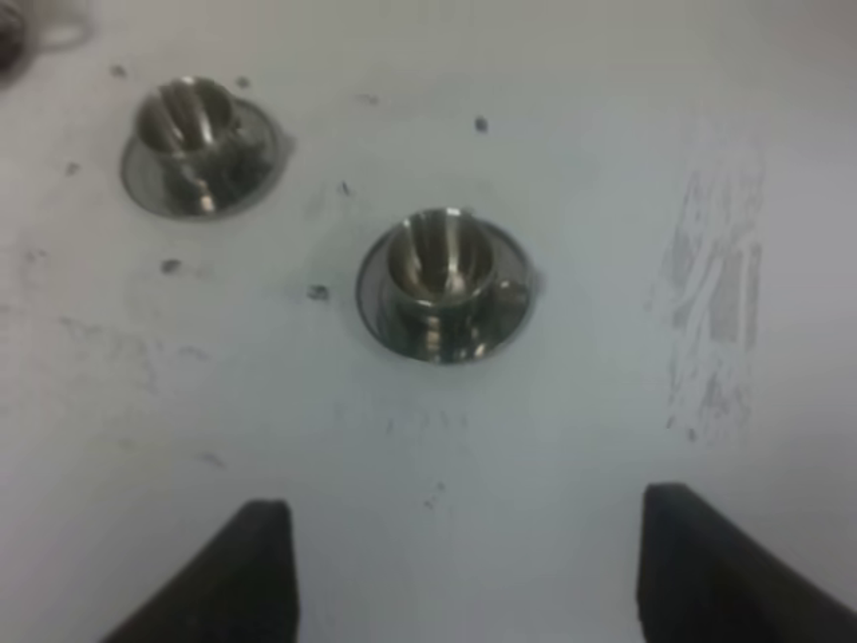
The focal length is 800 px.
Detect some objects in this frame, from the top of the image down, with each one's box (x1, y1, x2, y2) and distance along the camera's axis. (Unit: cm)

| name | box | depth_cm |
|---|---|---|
| metal cup | [135, 78, 256, 214] | 47.9 |
| metal saucer | [121, 99, 288, 221] | 48.4 |
| metal cup | [387, 208, 497, 328] | 43.0 |
| metal saucer | [356, 221, 533, 364] | 42.5 |

